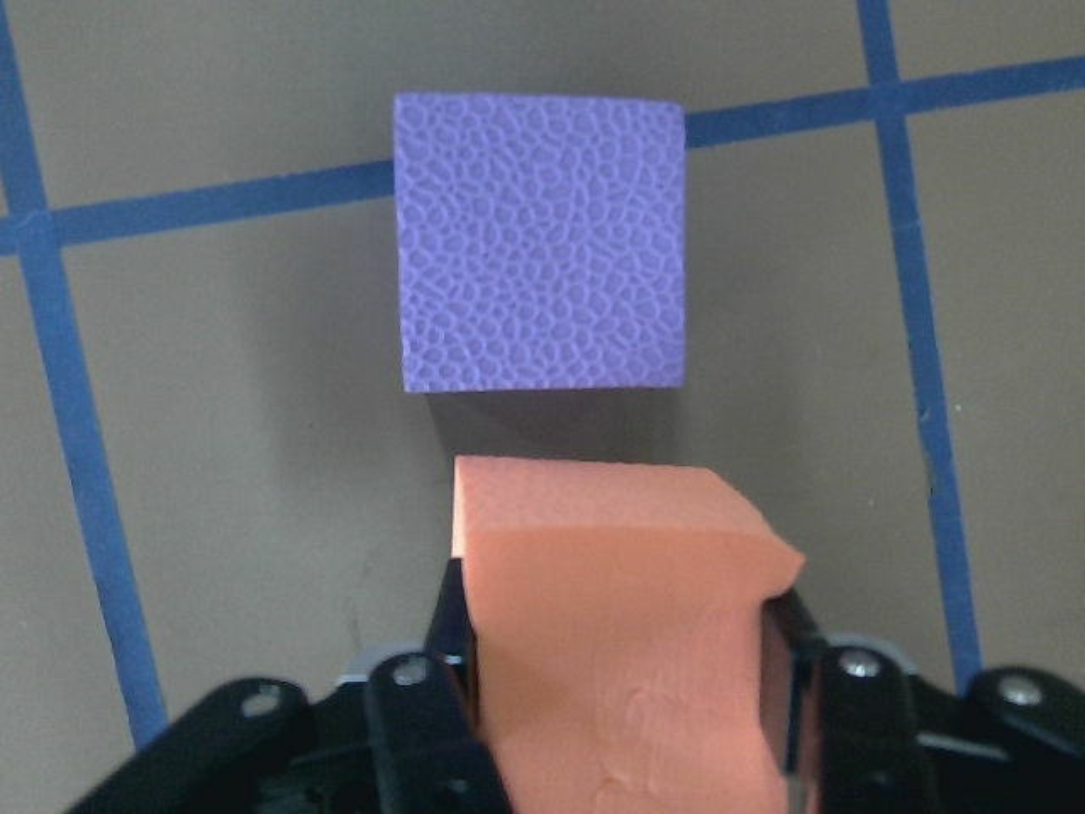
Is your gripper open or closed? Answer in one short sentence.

It is closed around an orange block.

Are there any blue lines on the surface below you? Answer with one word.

Yes

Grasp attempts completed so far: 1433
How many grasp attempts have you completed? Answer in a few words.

1433 grasp attempts

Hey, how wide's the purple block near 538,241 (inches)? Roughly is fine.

2 in

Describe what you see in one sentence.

My gripper is holding an orange block in front of a textured purple block, above a grey-brown surface marked with blue lines.

